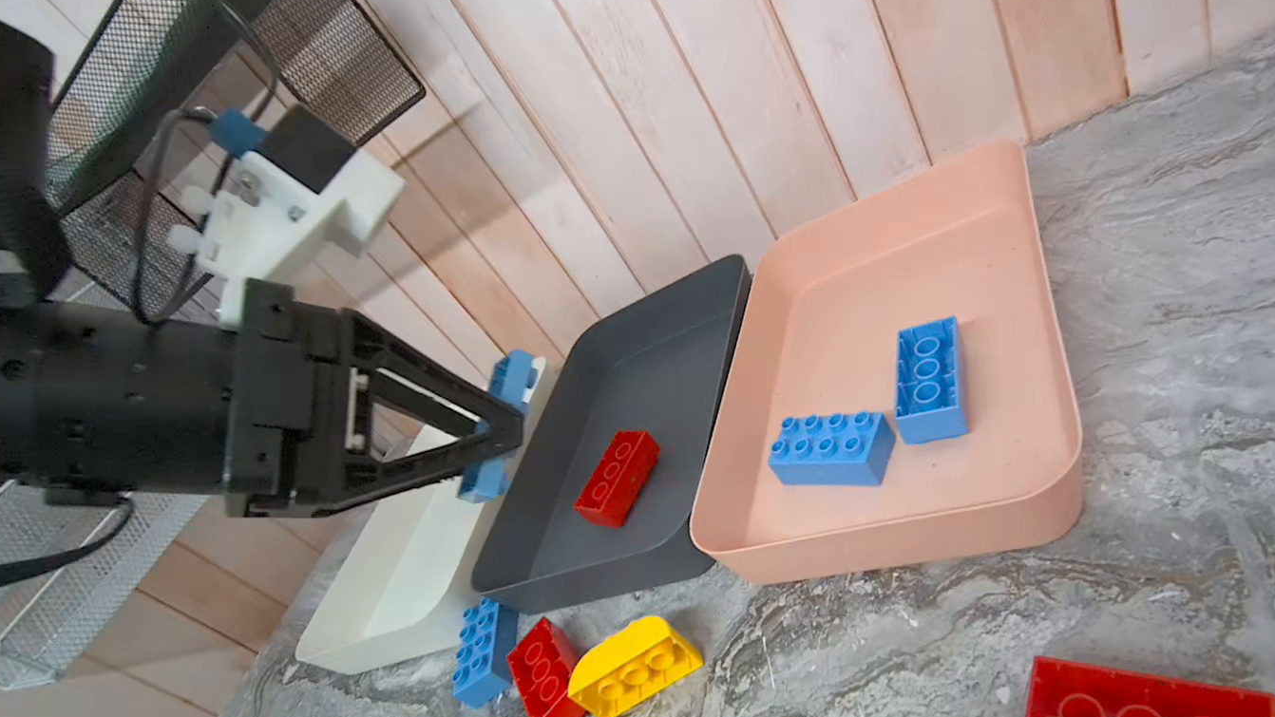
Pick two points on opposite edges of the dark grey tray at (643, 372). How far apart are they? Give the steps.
Real size ≈ 28.2 cm
Opposite edges: (576, 603), (724, 259)
Size in pixels = √((724 − 576)² + (603 − 259)²) = 374 px
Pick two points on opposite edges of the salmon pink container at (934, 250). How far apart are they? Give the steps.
Real size ≈ 18.8 cm
Opposite edges: (726, 386), (1061, 338)
Size in pixels = √((1061 − 726)² + (386 − 338)²) = 338 px
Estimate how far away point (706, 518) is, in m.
0.343
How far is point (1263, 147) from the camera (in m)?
0.335
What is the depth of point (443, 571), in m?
0.541
